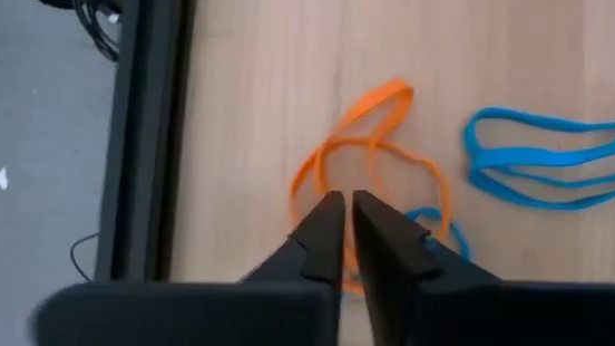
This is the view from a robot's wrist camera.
What's the horizontal offset of the short orange stretch at pixel x=396, y=90 from the tool tip in this view? A rough figure will do.
Answer: 20 millimetres to the right.
In its own camera frame, must the tool tip rise or drop to point straight at the short orange stretch at pixel x=396, y=90?
Answer: Up.
From the tips of the fingers, how far forward along the approach axis is the short orange stretch at pixel x=396, y=90? A rough figure will do.
Answer: Roughly 43 millimetres.
